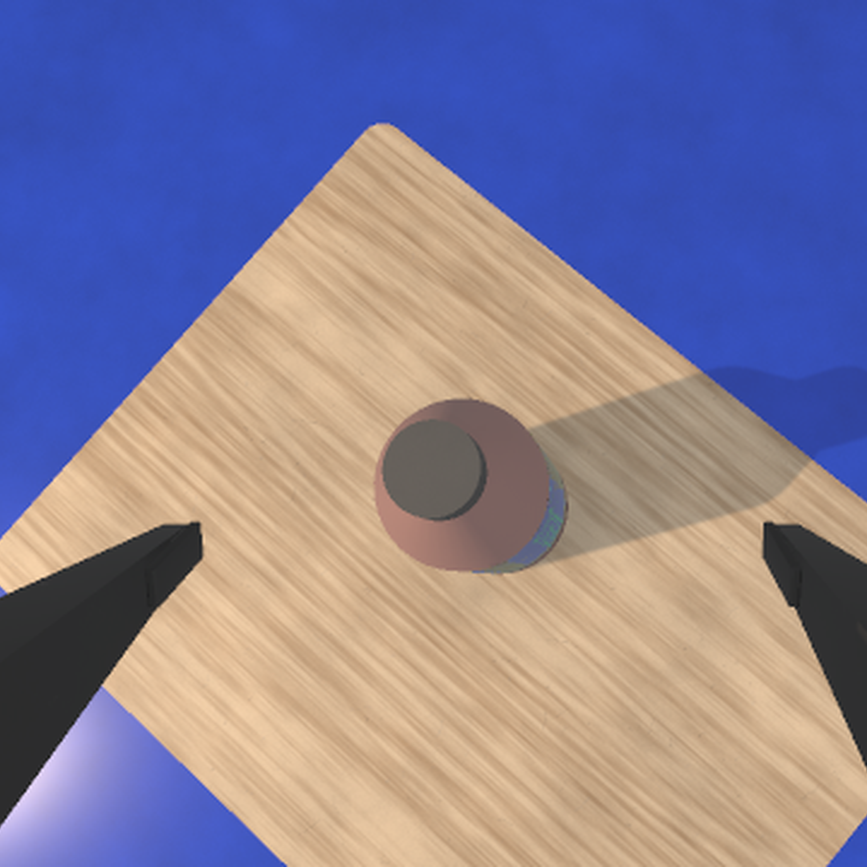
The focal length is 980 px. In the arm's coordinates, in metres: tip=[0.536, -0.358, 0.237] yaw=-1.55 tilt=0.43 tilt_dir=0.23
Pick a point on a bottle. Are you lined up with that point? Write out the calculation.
Bottle: at (461, 478)
Going straight down, the gripper lands at: (587, 567)
Gap right in the image ≈ -0.030 m
Gap up in the image ≈ 0.024 m
Image right, in the arm's axes = (cos(yaw), sin(yaw)) = (cos(-1.55), sin(-1.55)) = (0.021, -1.000)
Image up, in the arm's axes = (-sin(yaw), cos(yaw)) = (1.000, 0.021)
Move = gap right · image right + gap up · image up = -0.030 · (0.021, -1.000) + 0.024 · (1.000, 0.021) = (0.023, 0.031) m
Target = tip + move = (0.536, -0.358) + (0.023, 0.031) = (0.559, -0.327) m
Length of the move = √(0.023² + 0.031²) = 0.039 m
Lined up (within 0.02 m)? 0.039 ≥ 0.02, so no
